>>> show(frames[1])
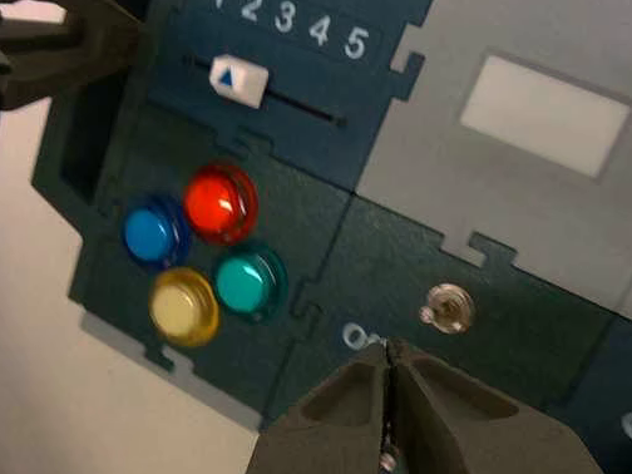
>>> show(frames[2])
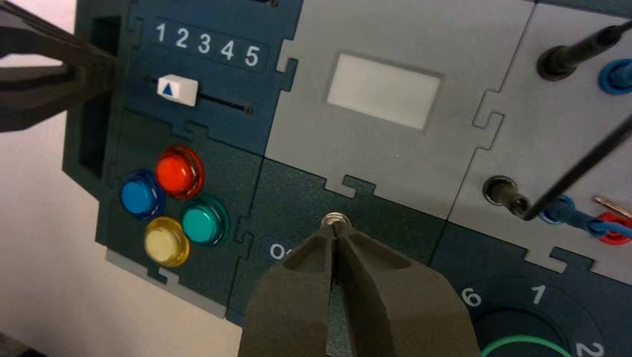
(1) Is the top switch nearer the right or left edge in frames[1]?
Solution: right
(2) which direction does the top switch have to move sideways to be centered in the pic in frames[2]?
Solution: right
